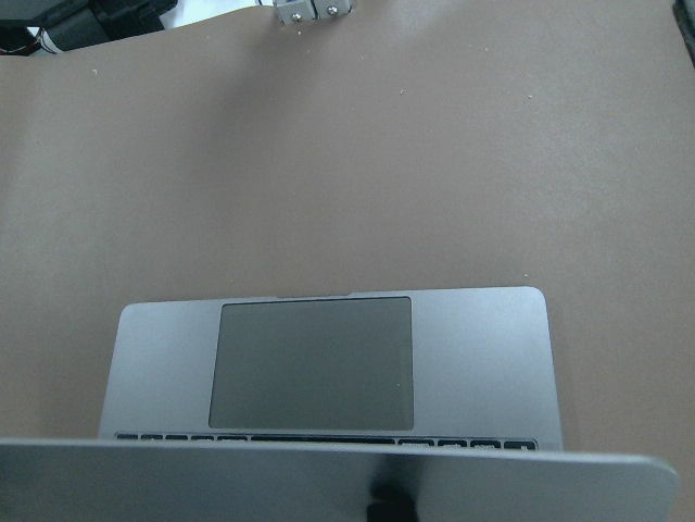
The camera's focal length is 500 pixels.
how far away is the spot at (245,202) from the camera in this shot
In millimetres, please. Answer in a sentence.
Along the camera's viewing axis, the spot at (245,202) is 405 mm out.
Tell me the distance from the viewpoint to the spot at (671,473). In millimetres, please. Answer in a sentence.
Judging by eye, the spot at (671,473) is 142 mm from the camera.
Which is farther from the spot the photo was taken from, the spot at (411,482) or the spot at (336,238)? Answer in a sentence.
In this photo, of the spot at (411,482) and the spot at (336,238), the more distant one is the spot at (336,238).
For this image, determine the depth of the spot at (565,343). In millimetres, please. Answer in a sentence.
The distance from the camera to the spot at (565,343) is 313 mm.
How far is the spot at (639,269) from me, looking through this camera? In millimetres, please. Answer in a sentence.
From where the picture was taken, the spot at (639,269) is about 319 mm away.
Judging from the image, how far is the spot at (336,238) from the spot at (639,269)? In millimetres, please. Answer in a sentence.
The straight-line distance between the spot at (336,238) and the spot at (639,269) is 203 mm.
